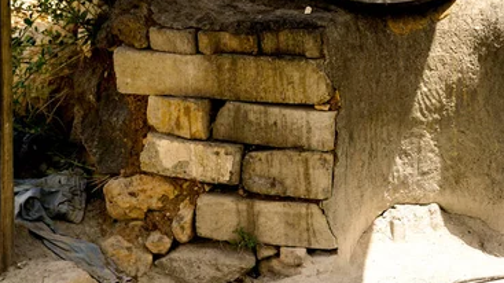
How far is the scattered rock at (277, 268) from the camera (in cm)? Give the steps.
Endpoints: (258, 267), (301, 267)
Real span ≈ 19.5 cm
Apparent span = 301 - 258 = 43 px
Focal length ≈ 990 px
Depth = focal length · real span / apparent span = 990 · 19.5 / 43 = 449.0 cm
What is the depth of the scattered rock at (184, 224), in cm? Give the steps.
Endpoints: (183, 201), (183, 243)
Real span ≈ 19.3 cm
Apparent span = 243 - 201 = 42 px
Depth = focal length · real span / apparent span = 990 · 19.3 / 42 = 454.9 cm
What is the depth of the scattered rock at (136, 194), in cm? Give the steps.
Endpoints: (104, 201), (178, 191)
Real span ≈ 34.2 cm
Apparent span = √((178 - 104)² + (201 - 191)²) = 75 px
Depth = focal length · real span / apparent span = 990 · 34.2 / 75 = 451.4 cm
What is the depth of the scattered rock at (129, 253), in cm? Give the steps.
Endpoints: (102, 239), (148, 271)
Real span ≈ 25.5 cm
Apparent span = √((148 - 102)² + (271 - 239)²) = 56 px
Depth = focal length · real span / apparent span = 990 · 25.5 / 56 = 450.8 cm
